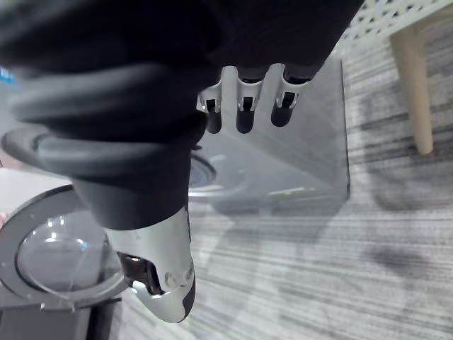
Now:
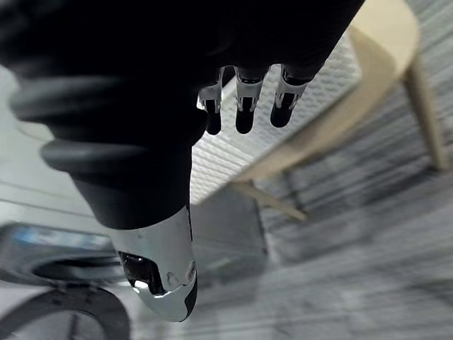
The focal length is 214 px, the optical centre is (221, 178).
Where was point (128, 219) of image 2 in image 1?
on the gripper
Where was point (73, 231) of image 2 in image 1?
hidden
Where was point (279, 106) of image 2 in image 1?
on the gripper
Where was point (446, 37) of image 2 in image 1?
out of view
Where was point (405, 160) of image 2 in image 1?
out of view
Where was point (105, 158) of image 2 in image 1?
on the gripper
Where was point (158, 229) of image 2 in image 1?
on the gripper
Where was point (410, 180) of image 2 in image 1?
out of view
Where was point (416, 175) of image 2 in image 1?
out of view
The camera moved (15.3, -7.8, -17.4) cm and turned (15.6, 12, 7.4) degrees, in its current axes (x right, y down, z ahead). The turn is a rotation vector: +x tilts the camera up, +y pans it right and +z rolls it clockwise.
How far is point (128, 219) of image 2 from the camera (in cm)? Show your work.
Match in image 1: it moves with the camera, so can't triangulate
Depth ≈ 6.5 cm
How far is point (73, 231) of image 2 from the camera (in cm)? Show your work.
Match in image 1: hidden, so can't triangulate
Depth ≈ 38.7 cm
